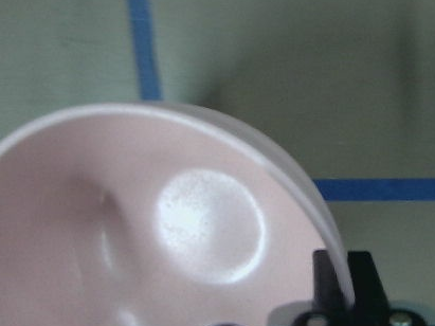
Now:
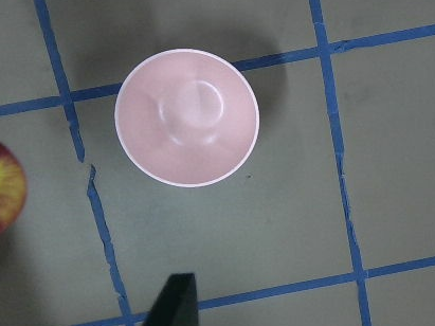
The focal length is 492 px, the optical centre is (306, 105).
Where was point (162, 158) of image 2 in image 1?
out of view
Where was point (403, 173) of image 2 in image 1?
out of view
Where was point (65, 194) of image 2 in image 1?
out of view
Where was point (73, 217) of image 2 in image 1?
out of view
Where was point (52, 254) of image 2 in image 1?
out of view
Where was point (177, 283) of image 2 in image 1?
on the gripper
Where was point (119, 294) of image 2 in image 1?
out of view
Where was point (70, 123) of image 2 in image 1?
out of view
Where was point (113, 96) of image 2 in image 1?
out of view
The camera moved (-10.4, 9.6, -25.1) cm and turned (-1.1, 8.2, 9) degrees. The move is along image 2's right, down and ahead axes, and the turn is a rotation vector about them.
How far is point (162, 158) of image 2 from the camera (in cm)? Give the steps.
In image 1: out of view, so can't triangulate
Depth ≈ 44.0 cm
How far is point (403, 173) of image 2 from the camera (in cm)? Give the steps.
In image 1: out of view, so can't triangulate
Depth ≈ 48.8 cm
